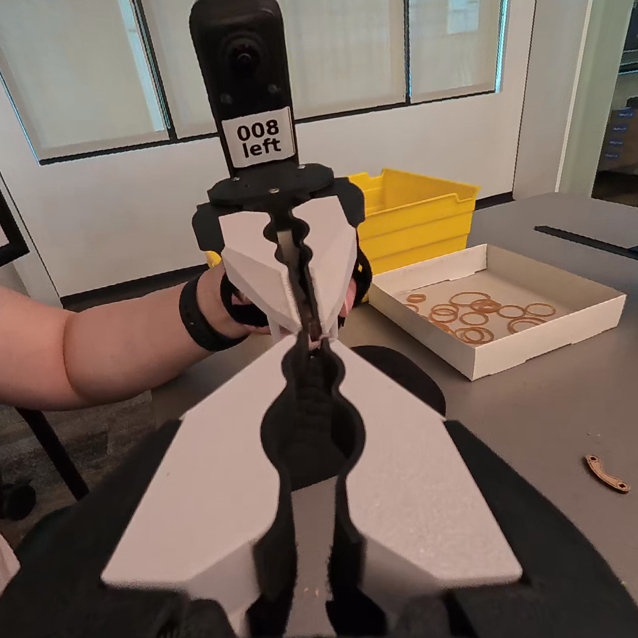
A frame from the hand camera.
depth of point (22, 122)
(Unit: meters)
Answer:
Approx. 2.354 m
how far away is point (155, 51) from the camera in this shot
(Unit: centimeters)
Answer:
Approx. 248.0 cm
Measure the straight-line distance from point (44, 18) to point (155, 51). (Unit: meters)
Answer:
Approx. 0.496 m
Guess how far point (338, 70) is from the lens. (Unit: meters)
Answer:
Approx. 2.858 m
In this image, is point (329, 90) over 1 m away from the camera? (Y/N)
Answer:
Y
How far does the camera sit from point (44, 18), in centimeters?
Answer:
Approx. 227.5 cm
